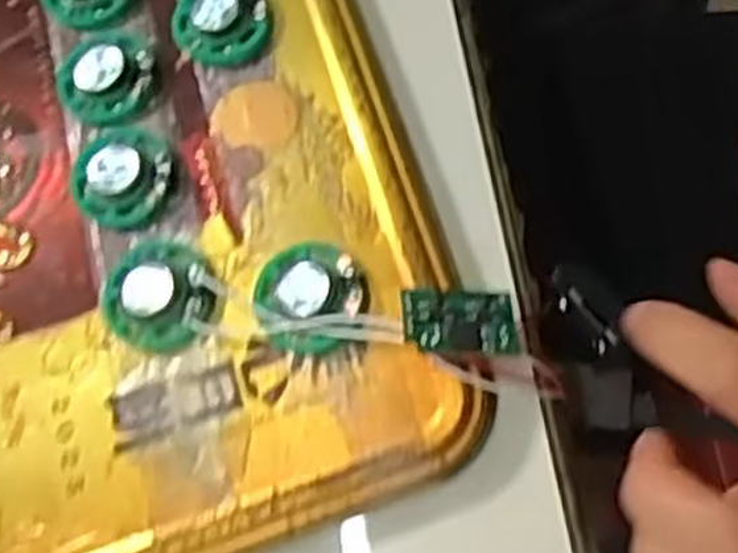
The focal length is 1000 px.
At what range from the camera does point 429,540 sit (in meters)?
0.251

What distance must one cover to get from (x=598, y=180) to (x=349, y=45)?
35.8cm

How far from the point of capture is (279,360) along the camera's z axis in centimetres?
25.6

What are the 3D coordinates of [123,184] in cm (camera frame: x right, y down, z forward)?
(-6.5, -2.5, 27.1)

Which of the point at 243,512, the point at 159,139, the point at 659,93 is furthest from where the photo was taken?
the point at 659,93

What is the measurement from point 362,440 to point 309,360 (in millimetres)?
23

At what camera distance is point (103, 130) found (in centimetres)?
28.7

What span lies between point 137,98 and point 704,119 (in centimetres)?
41.5

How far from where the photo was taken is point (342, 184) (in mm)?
270

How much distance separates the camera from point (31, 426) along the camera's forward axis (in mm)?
267

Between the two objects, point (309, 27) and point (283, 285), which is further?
point (309, 27)

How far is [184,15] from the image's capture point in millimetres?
290

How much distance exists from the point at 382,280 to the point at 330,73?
6.4 cm

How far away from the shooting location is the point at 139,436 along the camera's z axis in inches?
10.21

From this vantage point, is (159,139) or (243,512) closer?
(243,512)

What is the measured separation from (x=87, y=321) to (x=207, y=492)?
56 millimetres

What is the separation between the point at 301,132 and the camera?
276 mm

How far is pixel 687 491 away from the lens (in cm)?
22.9

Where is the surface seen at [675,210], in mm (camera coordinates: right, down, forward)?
(192, -41, 609)

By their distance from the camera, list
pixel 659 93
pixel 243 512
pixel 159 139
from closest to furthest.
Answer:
1. pixel 243 512
2. pixel 159 139
3. pixel 659 93

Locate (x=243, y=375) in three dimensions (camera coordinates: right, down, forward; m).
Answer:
(-0.030, 0.023, 0.257)

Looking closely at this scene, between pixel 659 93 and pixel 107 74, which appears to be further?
pixel 659 93
